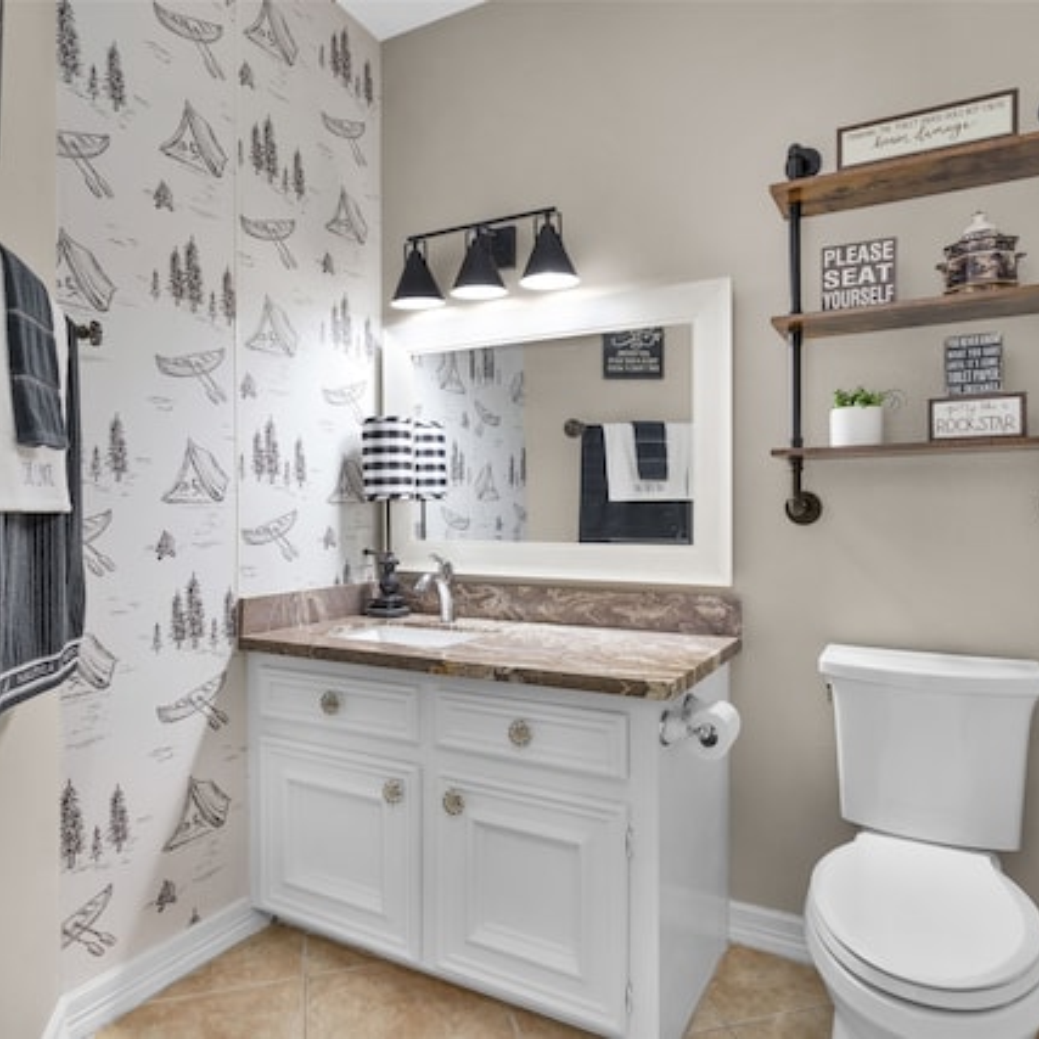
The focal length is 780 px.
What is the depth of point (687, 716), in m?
1.712
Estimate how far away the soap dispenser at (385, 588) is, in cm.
256.8
